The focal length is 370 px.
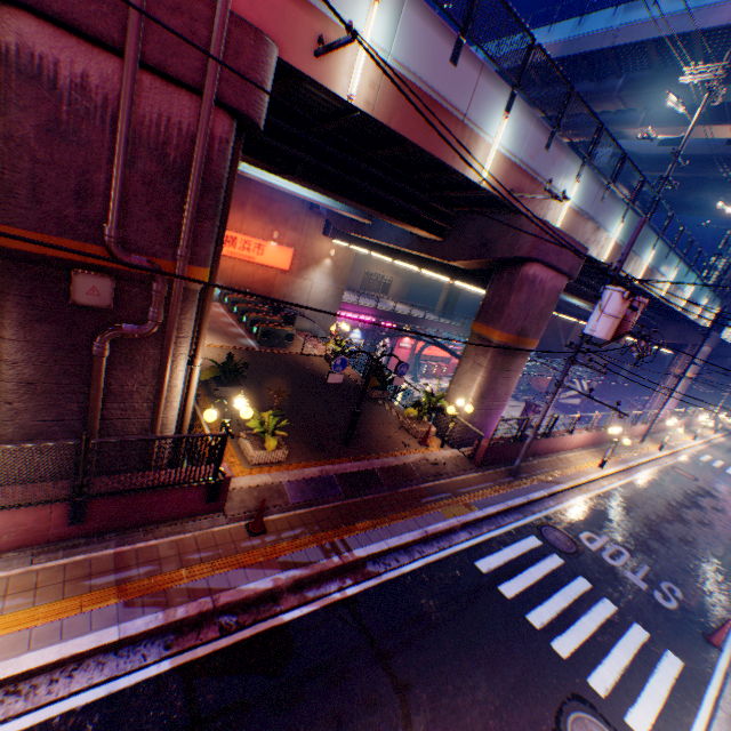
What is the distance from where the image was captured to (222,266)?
23906 mm

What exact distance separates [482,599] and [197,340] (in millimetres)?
8988

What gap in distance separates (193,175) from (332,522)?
8.04 meters

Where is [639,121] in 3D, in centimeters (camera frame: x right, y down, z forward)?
(2369, -2112, 3166)

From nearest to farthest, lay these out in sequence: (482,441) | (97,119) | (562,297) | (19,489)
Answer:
(97,119) < (19,489) < (482,441) < (562,297)

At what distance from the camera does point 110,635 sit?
5492 millimetres

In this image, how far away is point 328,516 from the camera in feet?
30.4

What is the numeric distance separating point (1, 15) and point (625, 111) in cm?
4320

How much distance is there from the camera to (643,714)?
23.6 ft

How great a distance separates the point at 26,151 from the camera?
5.34 meters

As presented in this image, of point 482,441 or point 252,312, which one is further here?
point 252,312

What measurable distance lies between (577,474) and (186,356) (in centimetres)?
1705

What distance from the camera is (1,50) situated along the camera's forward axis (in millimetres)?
4879

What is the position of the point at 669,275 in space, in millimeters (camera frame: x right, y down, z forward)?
(19428, -5723, 23328)

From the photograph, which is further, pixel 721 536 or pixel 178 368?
pixel 721 536

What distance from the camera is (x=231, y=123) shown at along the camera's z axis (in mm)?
6633

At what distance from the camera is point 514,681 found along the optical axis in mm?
7008

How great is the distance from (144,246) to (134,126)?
1859 millimetres

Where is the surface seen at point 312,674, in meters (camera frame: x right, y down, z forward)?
(-0.88, 5.11, 6.04)

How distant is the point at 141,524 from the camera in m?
7.30

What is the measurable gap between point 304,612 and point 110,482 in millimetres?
4412

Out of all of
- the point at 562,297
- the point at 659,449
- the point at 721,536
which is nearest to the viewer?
the point at 721,536

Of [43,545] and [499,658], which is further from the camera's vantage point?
[499,658]
